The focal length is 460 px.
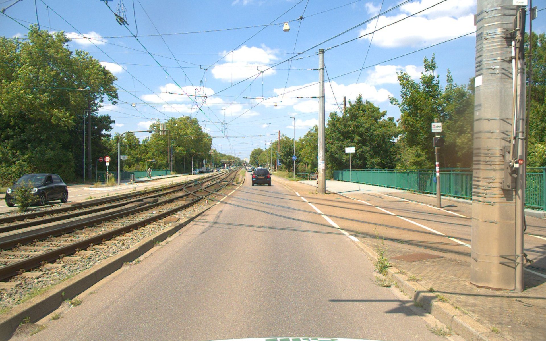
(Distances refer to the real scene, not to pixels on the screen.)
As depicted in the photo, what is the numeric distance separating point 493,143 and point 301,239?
5193 mm

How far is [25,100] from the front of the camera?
50.8m

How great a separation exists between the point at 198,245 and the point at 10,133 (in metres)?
54.3

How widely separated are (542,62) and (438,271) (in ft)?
147

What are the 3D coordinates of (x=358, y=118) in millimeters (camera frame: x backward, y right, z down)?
(-55186, 9690, -5660)

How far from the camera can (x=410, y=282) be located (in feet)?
19.2

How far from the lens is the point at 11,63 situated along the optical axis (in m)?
56.7

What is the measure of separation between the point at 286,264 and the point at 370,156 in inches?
1898

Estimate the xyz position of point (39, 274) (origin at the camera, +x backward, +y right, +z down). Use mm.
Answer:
(-6622, -3439, 1475)

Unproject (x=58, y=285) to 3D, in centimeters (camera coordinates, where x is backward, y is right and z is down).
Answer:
(-529, -252, 129)

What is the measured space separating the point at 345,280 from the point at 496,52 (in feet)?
11.3

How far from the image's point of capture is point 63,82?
5395 cm

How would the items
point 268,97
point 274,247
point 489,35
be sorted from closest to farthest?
point 489,35 → point 274,247 → point 268,97

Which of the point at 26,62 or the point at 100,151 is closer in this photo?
the point at 26,62

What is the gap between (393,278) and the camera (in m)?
6.29

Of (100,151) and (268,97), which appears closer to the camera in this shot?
(268,97)

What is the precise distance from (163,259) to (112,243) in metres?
2.62

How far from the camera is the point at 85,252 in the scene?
8719 millimetres

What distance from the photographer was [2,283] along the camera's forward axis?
19.9 ft

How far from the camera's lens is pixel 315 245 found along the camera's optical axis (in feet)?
31.1

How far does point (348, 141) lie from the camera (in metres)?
53.7

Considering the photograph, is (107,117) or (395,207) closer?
(395,207)

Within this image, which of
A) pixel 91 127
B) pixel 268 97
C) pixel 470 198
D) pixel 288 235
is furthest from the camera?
pixel 91 127
